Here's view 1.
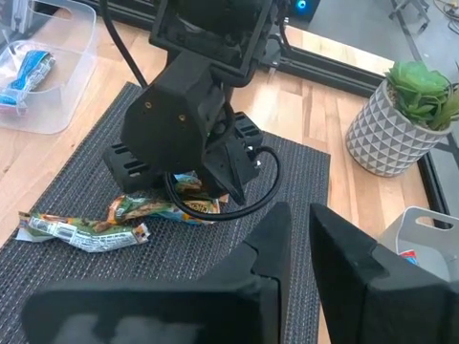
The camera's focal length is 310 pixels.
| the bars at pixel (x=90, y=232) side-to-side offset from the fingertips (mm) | left: 205 |
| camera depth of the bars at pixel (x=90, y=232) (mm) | 343 |
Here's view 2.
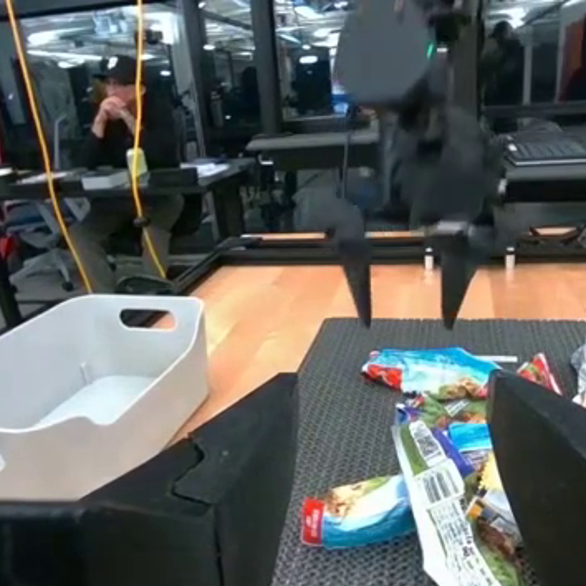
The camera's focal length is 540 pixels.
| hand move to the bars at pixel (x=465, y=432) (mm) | right: 75; down: 147; forward: 209 |
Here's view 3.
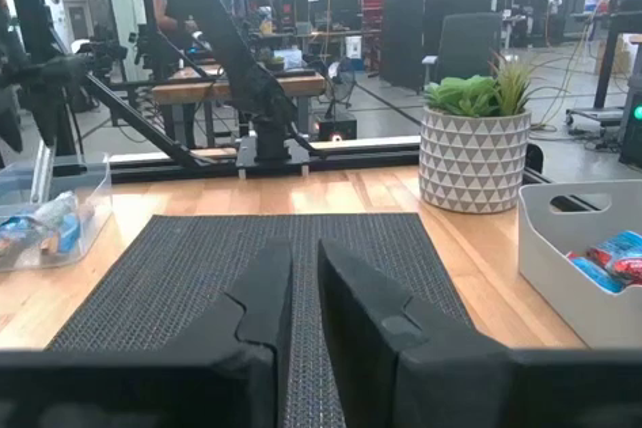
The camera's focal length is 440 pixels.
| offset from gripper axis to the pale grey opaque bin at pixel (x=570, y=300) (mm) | right: 230; down: 151 |
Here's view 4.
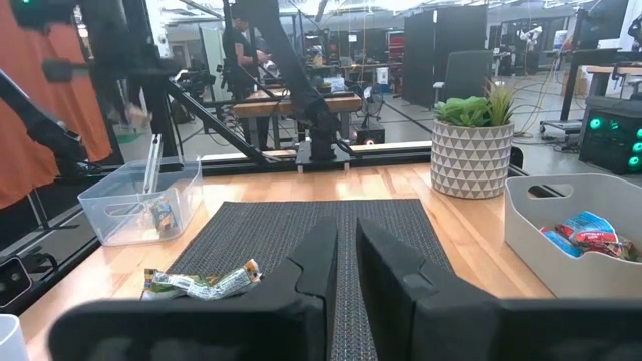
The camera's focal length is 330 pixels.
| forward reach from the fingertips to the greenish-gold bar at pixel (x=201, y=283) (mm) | 206 |
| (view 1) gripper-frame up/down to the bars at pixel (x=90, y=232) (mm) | down: 129 |
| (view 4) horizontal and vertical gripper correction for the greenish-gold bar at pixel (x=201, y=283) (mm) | left: 144; down: 183 |
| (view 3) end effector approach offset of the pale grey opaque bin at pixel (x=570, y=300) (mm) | 198 |
